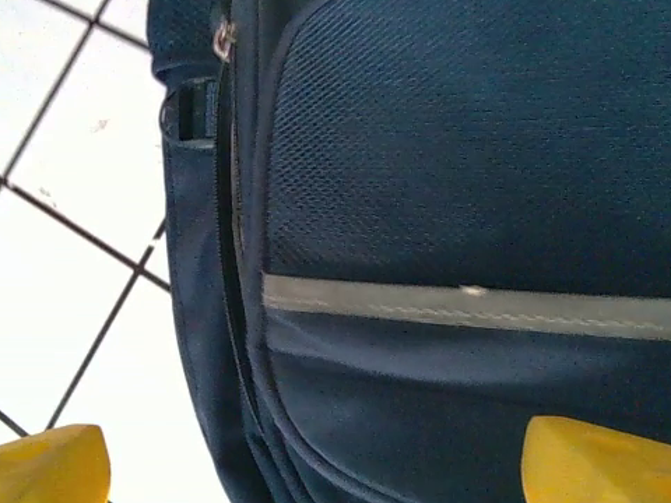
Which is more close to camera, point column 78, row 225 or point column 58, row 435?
Point column 58, row 435.
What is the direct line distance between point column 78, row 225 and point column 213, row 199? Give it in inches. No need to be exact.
4 inches.
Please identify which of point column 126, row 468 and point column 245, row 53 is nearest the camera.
Point column 245, row 53.
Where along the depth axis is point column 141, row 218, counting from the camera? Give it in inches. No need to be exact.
11 inches.
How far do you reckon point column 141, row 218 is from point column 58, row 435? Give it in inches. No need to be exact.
8 inches.
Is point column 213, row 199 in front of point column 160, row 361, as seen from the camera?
Yes.
